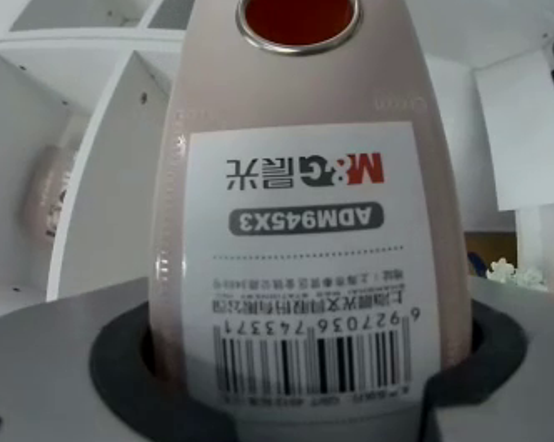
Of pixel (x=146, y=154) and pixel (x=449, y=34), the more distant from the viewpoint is pixel (x=449, y=34).
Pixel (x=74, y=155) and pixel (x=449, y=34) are 33 inches apart.
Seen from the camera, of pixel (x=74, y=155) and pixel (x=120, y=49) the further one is pixel (x=74, y=155).
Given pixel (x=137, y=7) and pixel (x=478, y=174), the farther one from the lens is pixel (x=478, y=174).
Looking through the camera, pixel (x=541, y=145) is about 15 inches away.
